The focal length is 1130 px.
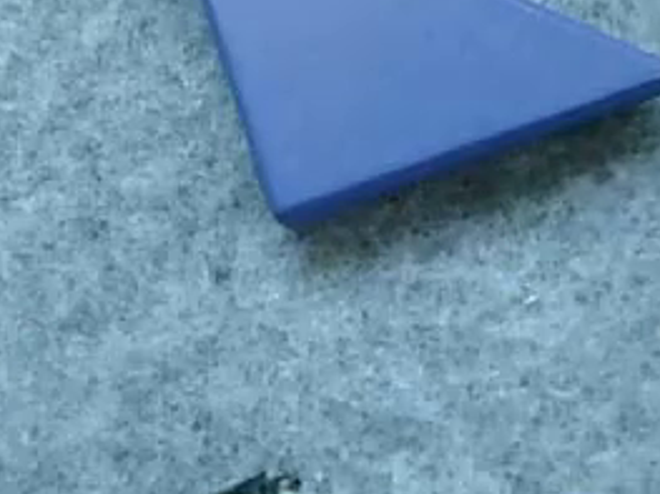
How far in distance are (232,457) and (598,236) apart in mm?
50

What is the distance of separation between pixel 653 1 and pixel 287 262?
2.03 inches

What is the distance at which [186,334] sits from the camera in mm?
135

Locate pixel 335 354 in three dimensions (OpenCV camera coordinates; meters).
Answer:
(0.001, 0.013, 0.132)

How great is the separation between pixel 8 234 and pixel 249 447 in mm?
39

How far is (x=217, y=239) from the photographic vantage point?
0.445 ft

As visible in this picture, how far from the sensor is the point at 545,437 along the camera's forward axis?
0.13 meters

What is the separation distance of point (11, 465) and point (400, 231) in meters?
0.05

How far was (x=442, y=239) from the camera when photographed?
132 mm

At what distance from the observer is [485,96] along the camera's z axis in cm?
12.4

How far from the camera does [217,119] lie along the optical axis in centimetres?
13.8

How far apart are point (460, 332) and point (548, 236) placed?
0.01 meters

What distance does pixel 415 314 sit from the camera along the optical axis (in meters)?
0.13

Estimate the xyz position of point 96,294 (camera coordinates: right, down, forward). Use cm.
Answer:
(-2.8, 0.6, 13.7)

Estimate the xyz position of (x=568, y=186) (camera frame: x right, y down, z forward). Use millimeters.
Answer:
(27, -7, 131)

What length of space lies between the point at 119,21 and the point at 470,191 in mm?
48

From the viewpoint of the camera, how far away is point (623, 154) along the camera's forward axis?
0.13 m

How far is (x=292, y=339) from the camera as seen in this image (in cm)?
13.3
